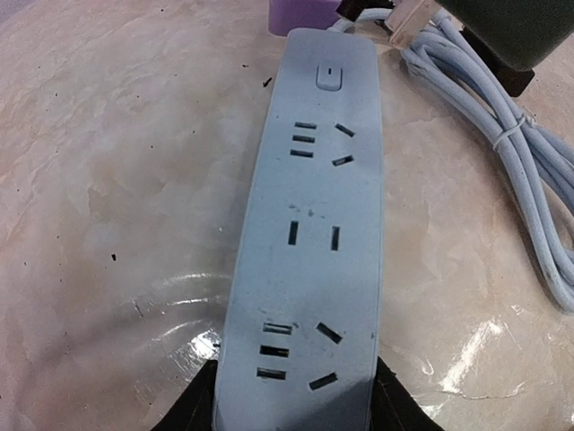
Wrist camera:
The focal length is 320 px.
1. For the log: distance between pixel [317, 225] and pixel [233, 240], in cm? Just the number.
4.1
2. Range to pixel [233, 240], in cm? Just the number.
12.2
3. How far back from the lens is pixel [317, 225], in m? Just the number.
0.095
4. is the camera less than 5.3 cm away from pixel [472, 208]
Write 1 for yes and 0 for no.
0
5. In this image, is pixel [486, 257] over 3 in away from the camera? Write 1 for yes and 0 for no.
1
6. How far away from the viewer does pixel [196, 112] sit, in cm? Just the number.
14.8
